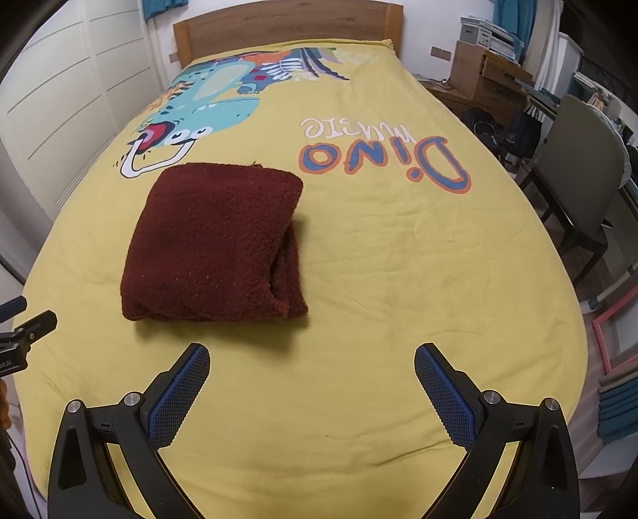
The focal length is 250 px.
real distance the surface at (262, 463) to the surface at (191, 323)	19 centimetres
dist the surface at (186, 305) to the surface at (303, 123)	50 centimetres
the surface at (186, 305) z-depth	25 centimetres
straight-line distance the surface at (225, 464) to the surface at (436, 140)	74 centimetres
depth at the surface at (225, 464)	20 centimetres
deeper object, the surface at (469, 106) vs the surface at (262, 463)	The surface at (469, 106)
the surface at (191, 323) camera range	28 centimetres
